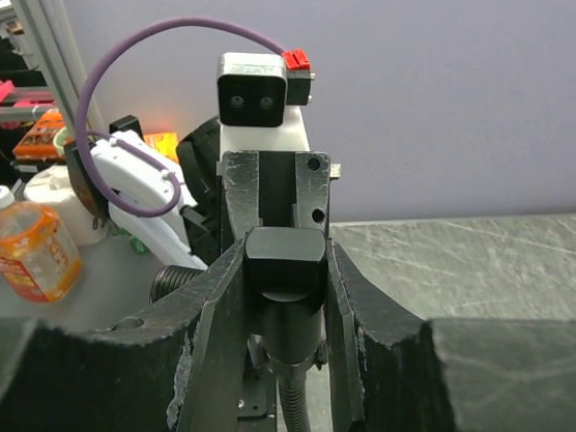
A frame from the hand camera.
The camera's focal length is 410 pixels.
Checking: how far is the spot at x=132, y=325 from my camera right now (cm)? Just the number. 7.6
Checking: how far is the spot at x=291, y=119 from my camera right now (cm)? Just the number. 26.9
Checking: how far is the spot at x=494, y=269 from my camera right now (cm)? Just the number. 71.3
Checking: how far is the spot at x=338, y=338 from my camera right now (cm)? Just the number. 8.4
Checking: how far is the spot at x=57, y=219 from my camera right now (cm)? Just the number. 63.7
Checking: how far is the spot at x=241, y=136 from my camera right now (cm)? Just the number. 27.3
